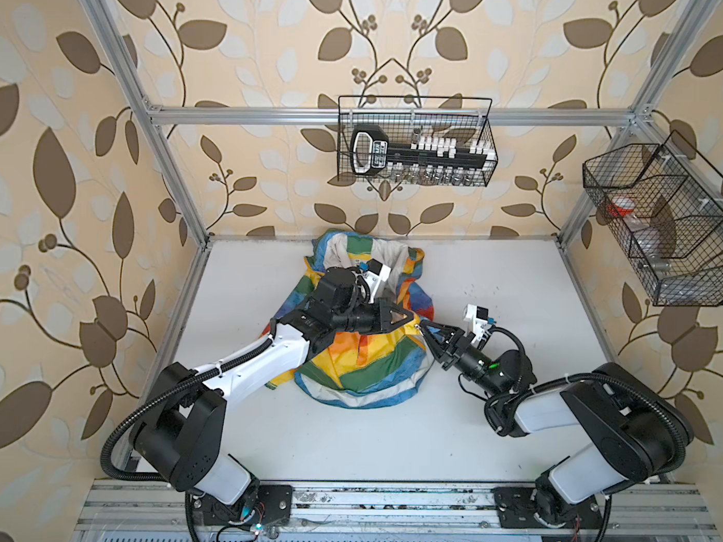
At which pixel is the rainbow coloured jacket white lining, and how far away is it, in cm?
(389, 368), 91.8 cm
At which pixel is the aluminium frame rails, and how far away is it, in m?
(655, 535), 0.761 m
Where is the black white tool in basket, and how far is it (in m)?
(371, 150), 0.844 m
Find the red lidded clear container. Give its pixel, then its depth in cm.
(622, 206), 81.7 cm
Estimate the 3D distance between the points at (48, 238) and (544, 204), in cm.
122.6
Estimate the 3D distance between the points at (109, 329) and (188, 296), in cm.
30.3
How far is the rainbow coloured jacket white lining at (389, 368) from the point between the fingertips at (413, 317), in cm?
19.8
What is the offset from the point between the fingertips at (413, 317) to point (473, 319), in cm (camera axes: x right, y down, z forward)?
12.4, 0.4, 0.8
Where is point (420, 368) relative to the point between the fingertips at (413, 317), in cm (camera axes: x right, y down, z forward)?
3.3, 13.3, 11.4
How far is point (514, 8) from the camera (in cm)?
77.3
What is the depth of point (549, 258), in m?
1.181
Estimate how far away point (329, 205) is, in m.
1.167
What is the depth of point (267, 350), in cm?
54.9
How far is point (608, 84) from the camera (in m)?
0.883
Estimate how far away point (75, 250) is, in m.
0.732
